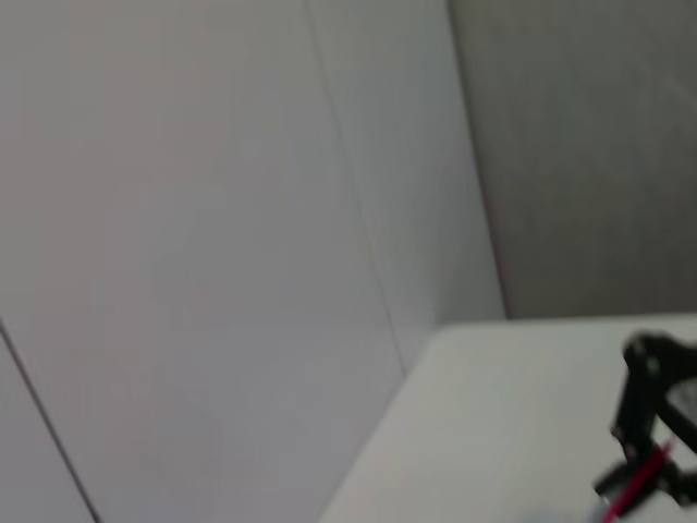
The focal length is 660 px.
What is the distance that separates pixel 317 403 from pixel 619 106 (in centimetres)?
50.2

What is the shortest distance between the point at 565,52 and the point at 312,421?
52.5 centimetres

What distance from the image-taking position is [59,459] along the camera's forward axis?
0.359m

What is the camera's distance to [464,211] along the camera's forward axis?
904mm

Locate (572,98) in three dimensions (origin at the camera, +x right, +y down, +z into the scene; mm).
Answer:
(277, -199, 802)

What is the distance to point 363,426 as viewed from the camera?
645mm

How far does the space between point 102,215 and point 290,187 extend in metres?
0.194

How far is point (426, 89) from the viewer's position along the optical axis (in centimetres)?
80.4

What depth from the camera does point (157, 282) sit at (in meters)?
0.425

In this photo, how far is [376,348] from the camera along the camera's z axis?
0.675 m

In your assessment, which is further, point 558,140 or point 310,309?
point 558,140

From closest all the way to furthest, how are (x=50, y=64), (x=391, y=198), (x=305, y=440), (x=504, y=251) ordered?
(x=50, y=64)
(x=305, y=440)
(x=391, y=198)
(x=504, y=251)

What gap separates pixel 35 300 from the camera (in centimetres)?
35.4

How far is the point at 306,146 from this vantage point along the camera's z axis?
58.2 centimetres

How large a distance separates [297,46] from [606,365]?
42.2 centimetres

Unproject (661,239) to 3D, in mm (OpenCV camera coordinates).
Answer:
(390, -31, 817)

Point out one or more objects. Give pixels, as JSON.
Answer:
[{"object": "zipper", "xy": [644, 475]}]
